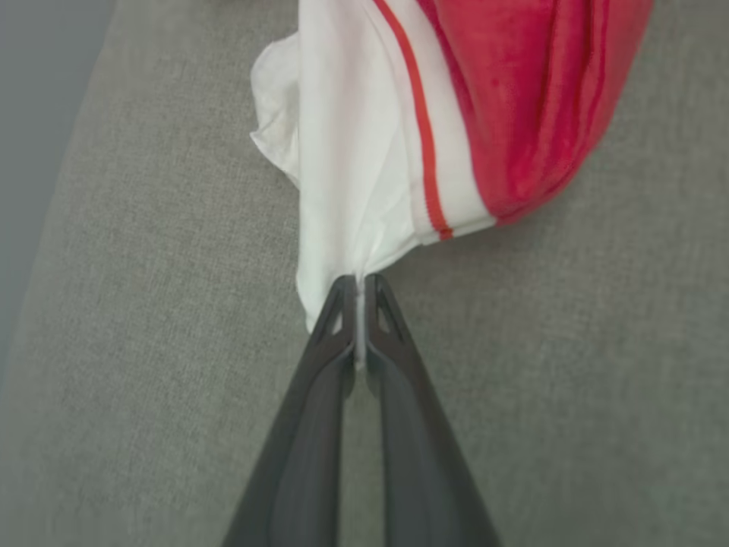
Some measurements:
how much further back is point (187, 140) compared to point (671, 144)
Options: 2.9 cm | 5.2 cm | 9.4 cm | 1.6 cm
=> 5.2 cm
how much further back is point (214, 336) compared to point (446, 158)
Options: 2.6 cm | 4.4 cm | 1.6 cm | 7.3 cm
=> 4.4 cm
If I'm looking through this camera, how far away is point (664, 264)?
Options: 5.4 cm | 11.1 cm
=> 11.1 cm
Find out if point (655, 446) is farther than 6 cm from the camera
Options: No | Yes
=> Yes
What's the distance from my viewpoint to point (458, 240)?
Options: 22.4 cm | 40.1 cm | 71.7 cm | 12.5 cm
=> 12.5 cm
